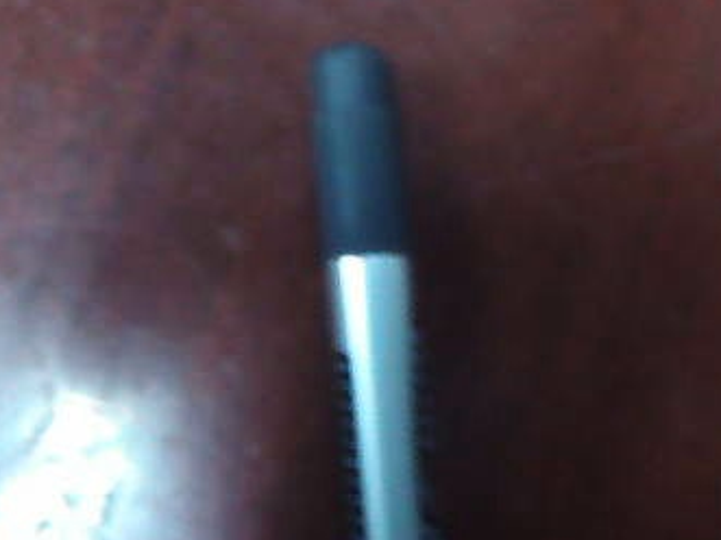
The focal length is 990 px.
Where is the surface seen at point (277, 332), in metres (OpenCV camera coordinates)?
(-0.009, 0.007, 0.112)

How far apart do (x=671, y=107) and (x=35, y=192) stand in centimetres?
7.3

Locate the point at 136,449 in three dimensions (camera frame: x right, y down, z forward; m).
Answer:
(-0.024, 0.020, 0.111)

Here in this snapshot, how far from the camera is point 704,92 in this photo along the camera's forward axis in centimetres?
11.7

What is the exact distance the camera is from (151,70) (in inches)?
4.49

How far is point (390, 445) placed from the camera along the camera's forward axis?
0.10 meters

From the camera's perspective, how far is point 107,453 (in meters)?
0.11

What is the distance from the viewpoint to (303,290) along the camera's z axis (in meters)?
0.11

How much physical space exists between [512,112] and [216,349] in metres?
0.04

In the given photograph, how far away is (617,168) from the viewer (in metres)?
0.12

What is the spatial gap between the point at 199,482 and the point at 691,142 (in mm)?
70

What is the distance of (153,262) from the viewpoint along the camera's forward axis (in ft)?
0.37

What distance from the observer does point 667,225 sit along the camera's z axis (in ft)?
0.38

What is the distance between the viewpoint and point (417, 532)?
0.10 metres

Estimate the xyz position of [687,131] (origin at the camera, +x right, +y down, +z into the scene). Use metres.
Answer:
(0.039, -0.017, 0.117)

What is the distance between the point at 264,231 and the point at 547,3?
43 millimetres

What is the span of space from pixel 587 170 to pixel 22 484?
0.07 meters

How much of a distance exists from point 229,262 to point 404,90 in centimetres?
2.8
